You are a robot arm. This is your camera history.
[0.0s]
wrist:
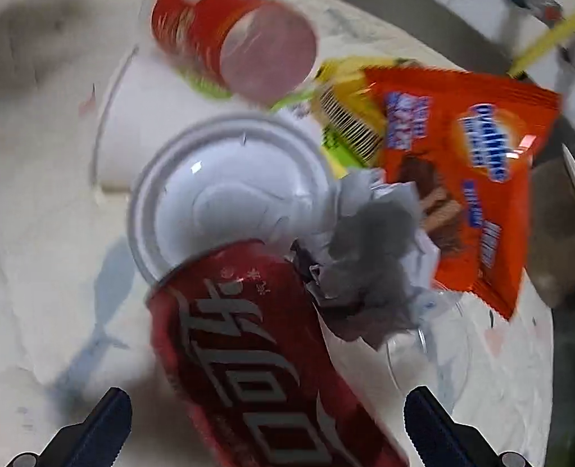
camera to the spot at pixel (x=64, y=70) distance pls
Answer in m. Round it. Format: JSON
{"estimate_m": 0.16}

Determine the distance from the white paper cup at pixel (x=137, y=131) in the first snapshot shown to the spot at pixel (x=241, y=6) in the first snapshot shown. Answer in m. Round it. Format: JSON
{"estimate_m": 0.08}

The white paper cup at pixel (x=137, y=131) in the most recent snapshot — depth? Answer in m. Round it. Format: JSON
{"estimate_m": 0.16}

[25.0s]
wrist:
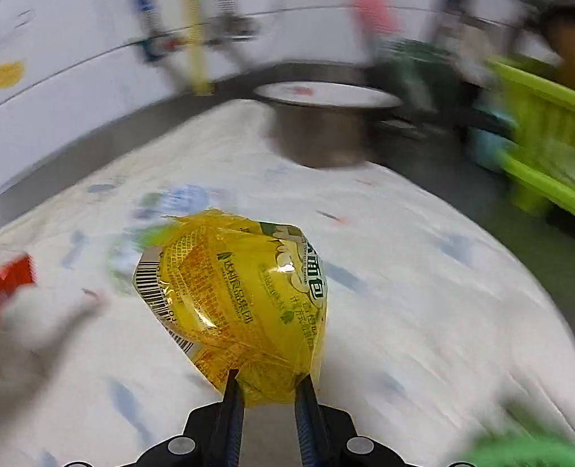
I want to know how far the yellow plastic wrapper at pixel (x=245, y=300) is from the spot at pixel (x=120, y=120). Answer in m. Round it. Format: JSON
{"estimate_m": 0.45}

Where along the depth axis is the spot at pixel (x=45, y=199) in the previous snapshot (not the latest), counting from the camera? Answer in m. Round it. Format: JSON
{"estimate_m": 0.12}

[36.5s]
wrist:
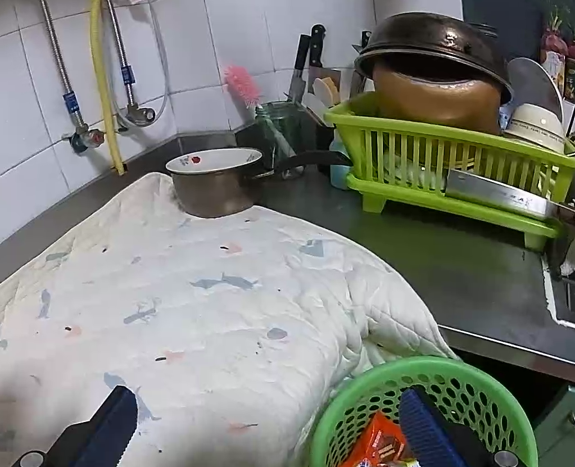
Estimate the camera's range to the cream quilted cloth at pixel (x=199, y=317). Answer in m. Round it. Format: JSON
{"estimate_m": 0.41}

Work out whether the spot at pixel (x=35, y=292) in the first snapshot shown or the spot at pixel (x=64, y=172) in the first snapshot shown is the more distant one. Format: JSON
{"estimate": "spot at pixel (x=64, y=172) in the first snapshot shown"}

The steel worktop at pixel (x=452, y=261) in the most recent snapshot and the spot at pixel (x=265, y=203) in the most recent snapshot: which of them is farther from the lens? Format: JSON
{"estimate": "spot at pixel (x=265, y=203) in the most recent snapshot"}

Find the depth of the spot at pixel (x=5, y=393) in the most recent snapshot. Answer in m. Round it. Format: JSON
{"estimate_m": 0.31}

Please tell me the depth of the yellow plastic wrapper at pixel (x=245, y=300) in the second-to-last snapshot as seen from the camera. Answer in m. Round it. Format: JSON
{"estimate_m": 0.11}

